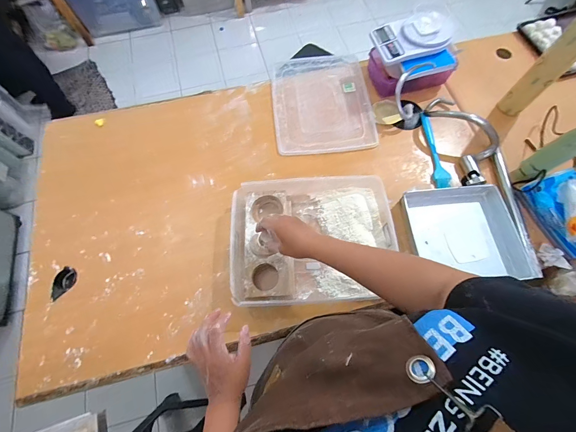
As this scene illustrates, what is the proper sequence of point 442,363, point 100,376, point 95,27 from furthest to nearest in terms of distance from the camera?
point 95,27 → point 100,376 → point 442,363

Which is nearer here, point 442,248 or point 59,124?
point 442,248

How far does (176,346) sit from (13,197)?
58.95 inches

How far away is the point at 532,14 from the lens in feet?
5.889

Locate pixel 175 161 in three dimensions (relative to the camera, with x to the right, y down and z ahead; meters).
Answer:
(-0.302, -0.146, 0.725)

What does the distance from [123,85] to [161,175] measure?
56.54 inches

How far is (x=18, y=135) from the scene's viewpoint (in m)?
1.478

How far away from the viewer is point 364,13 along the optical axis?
6.372ft

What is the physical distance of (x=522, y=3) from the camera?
1.818 metres

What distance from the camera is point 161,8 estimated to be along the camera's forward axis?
6.011ft

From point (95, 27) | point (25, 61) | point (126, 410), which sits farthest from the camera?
point (95, 27)

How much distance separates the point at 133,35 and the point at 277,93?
1.732 metres

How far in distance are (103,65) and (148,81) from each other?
34.2cm

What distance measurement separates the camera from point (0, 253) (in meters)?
1.313

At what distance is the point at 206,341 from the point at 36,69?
194.6 centimetres

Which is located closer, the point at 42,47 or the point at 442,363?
the point at 442,363

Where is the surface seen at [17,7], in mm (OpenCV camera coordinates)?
(-1655, -1275, 1648)

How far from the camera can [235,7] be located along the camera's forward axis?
1.808m

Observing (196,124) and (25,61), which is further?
(25,61)

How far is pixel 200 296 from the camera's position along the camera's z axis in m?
0.598

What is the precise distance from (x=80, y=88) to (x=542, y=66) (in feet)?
7.255

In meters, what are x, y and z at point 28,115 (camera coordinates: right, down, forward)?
(-1.539, -0.597, 1.599)

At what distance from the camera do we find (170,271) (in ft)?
2.039
